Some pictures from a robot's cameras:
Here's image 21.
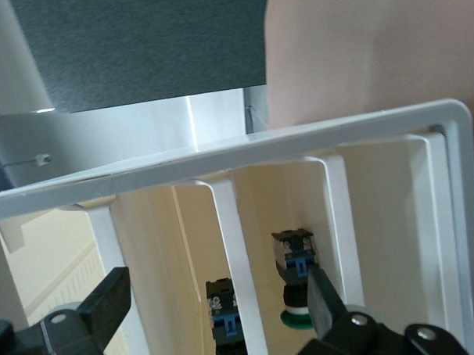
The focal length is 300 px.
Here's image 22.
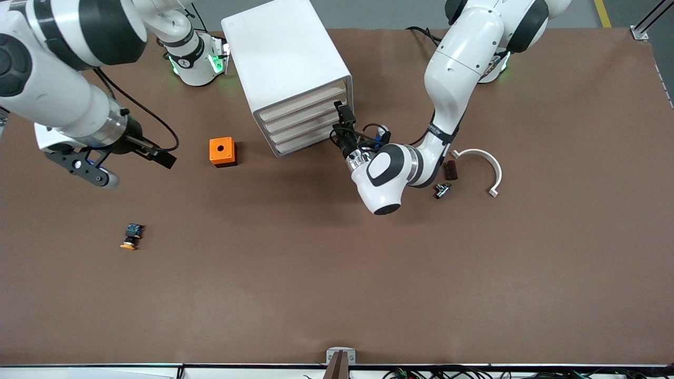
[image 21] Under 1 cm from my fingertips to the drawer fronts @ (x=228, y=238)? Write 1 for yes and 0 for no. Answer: 0
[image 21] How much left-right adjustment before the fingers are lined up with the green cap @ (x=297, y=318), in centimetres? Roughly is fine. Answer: right by 6 cm
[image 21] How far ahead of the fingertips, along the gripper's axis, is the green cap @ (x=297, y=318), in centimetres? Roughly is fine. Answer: about 8 cm
